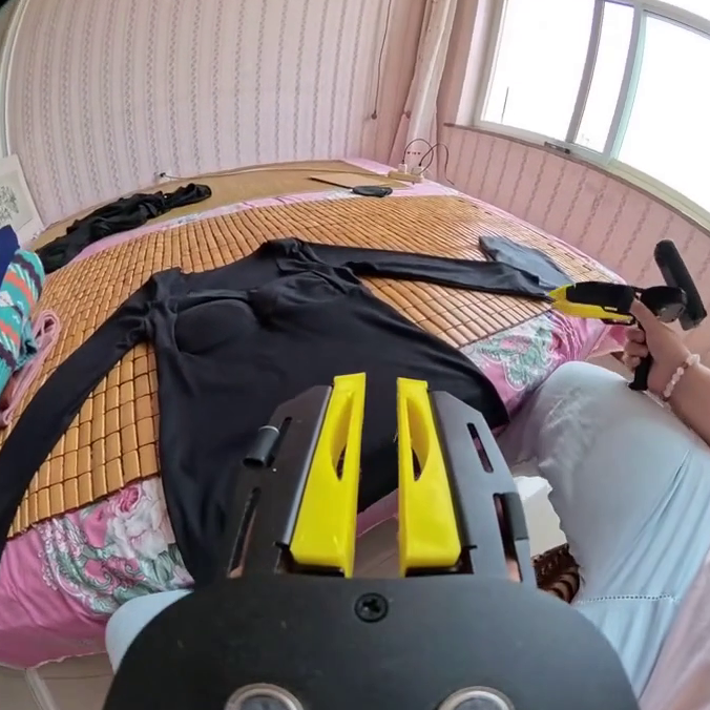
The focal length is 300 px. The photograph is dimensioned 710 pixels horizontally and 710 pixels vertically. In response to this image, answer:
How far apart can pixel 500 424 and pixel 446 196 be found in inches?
54.93

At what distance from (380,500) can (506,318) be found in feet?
1.574

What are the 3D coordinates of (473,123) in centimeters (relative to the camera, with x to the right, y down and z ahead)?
(94.6, -199.6, 195.5)

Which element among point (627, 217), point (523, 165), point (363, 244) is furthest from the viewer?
point (523, 165)

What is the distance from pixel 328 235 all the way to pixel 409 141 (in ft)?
6.410

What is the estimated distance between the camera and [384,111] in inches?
82.45

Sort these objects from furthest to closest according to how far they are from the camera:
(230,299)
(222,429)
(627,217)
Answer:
(627,217), (230,299), (222,429)

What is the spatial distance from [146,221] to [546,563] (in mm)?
1666

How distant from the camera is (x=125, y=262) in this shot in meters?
0.751

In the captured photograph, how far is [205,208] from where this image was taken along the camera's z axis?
1121 mm

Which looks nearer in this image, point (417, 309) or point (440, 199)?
point (417, 309)

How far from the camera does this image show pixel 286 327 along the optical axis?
514 mm

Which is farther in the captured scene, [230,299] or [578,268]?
[578,268]

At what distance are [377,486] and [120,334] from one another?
54.1cm

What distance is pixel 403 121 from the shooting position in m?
2.142

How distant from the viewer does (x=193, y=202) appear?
1.201 metres

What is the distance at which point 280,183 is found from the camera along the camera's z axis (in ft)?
4.691

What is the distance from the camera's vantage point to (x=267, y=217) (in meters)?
0.984

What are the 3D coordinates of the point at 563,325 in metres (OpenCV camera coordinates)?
(0.517, -0.082, 0.624)

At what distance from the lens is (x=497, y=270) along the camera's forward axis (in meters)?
0.744

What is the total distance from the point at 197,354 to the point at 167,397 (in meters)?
0.095

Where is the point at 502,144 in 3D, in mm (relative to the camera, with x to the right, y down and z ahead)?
(1051, -1595, 1717)
